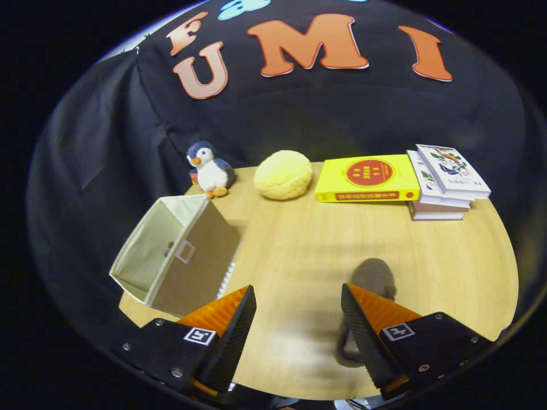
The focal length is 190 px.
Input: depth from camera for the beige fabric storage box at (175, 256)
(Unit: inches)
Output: 10.9
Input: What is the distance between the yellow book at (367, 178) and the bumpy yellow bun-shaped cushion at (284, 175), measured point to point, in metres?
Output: 0.217
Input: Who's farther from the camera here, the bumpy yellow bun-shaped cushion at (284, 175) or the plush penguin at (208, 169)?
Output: plush penguin
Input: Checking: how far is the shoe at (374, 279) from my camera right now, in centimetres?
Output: 23.8
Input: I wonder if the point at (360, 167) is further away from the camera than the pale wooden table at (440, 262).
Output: Yes.
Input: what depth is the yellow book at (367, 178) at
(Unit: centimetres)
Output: 43.8
